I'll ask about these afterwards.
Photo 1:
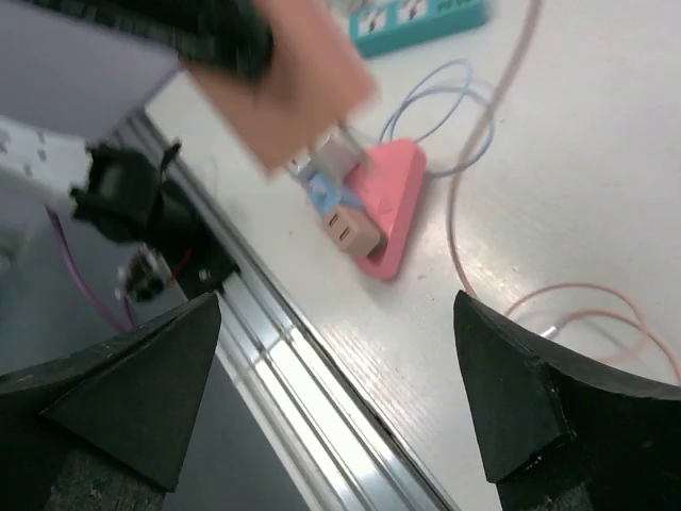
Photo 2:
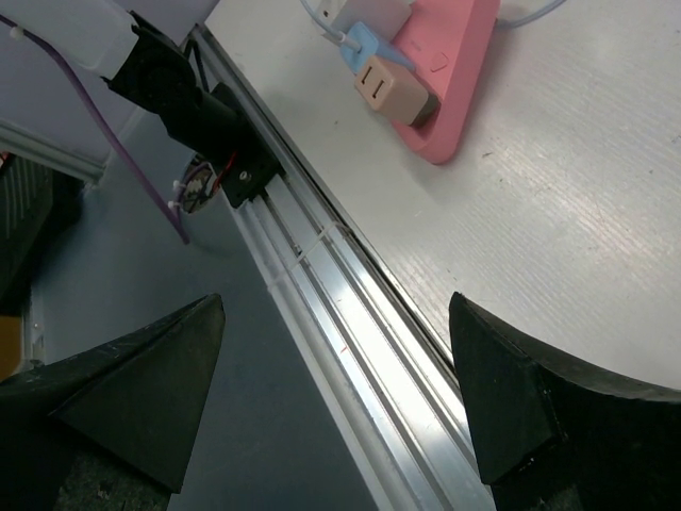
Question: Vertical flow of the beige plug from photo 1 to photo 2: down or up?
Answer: Up

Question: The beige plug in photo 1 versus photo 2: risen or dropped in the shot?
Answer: Dropped

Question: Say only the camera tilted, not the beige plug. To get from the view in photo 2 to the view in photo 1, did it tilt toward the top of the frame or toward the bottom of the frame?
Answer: Toward the top of the frame

